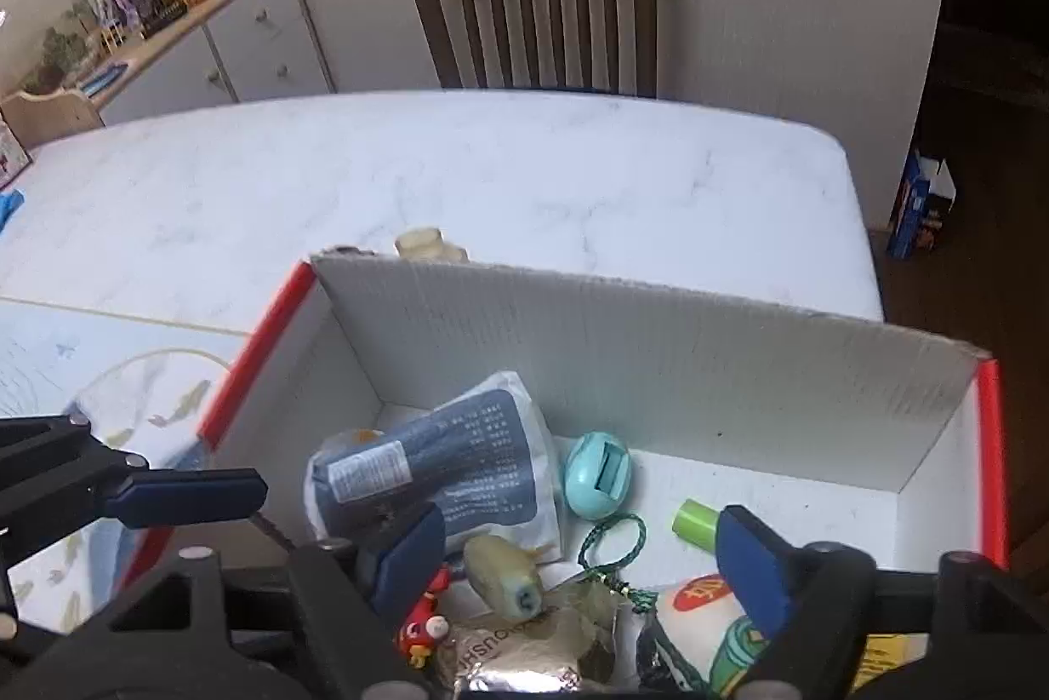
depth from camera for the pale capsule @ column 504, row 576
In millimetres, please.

~226 millimetres

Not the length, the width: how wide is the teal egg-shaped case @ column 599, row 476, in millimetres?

~31 millimetres

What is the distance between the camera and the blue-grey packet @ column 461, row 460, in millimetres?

~253 millimetres

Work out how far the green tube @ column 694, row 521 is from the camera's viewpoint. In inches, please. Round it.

~11 inches

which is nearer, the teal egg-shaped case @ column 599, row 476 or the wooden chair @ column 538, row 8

the teal egg-shaped case

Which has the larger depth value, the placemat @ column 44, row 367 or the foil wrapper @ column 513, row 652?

the placemat

